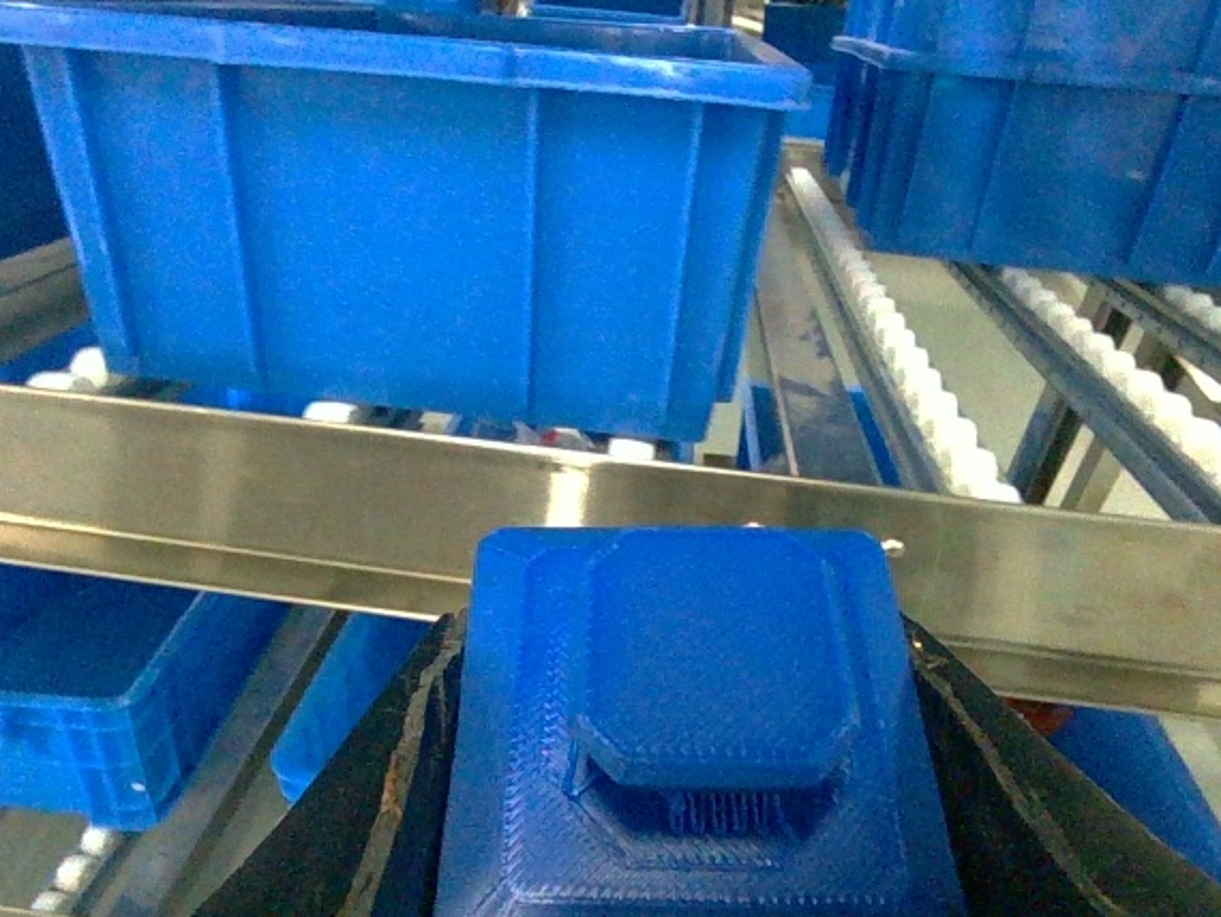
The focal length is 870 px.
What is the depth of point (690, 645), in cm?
7.5
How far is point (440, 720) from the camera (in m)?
0.076
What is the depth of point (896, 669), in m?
0.084
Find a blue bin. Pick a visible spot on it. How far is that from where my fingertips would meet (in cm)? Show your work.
Where the fingertips would meet: at (672, 653), depth ≈ 10.0 cm
Blue bin: at (570, 296), depth ≈ 38.9 cm
Forward = object depth - fingertip depth = 38.9 - 10.0 = 28.9 cm
Right of the fingertips ≈ -2.1 cm
Down from the fingertips ≈ -9.5 cm
Straight-line distance = √(forward² + right² + down²) = √(28.9² + (-2.1)² + (-9.5)²) = 30.5 cm
